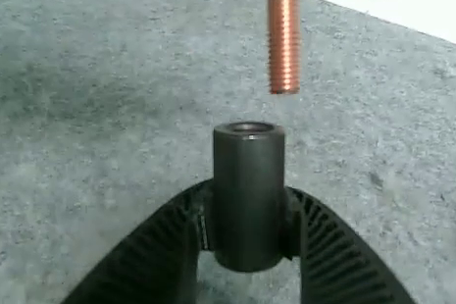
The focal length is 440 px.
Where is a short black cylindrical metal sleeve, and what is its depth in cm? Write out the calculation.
Pixel: (248, 165)
Edges: (245, 272), (251, 122)
Size in the image = √((251 - 245)² + (272 - 122)²) = 150 px
Actual size ≈ 3.9 cm
Depth = focal length · actual size / size in the image = 440 · 3.9 / 150 = 11.4 cm
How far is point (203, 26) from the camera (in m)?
0.42
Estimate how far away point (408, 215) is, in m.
0.26
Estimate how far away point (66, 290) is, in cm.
20.2
